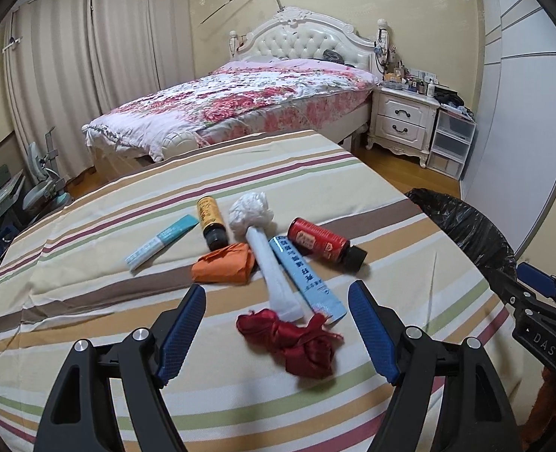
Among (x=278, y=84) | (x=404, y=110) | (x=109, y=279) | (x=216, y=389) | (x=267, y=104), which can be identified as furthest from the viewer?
(x=404, y=110)

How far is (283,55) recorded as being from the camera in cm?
194.3

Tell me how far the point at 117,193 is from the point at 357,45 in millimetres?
2212

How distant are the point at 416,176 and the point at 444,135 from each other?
432 mm

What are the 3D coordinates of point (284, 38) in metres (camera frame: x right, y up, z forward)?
(0.072, 1.962, 1.812)

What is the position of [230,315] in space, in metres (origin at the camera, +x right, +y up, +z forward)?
(-0.037, -0.069, 0.166)

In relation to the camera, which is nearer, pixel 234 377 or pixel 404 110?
pixel 234 377

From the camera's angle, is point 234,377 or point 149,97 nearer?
point 234,377

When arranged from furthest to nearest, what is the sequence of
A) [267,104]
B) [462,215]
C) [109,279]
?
[267,104], [462,215], [109,279]

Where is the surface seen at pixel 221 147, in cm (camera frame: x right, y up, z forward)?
(-10.6, 14.7, 40.3)

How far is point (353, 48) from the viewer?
1.55 m

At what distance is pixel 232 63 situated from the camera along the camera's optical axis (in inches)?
79.56

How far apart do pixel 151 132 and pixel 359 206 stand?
58.6cm

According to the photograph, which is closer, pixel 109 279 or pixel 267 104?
pixel 109 279

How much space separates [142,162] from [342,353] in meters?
0.80

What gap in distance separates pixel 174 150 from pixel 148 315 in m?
0.41

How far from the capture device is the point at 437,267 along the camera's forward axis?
7.04 inches

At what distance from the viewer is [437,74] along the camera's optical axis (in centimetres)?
129.9

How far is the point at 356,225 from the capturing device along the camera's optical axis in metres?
0.23

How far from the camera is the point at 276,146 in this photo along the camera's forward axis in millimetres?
376

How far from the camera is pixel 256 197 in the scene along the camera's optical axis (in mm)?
210

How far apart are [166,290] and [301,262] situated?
0.12m

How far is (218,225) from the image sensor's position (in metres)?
0.21
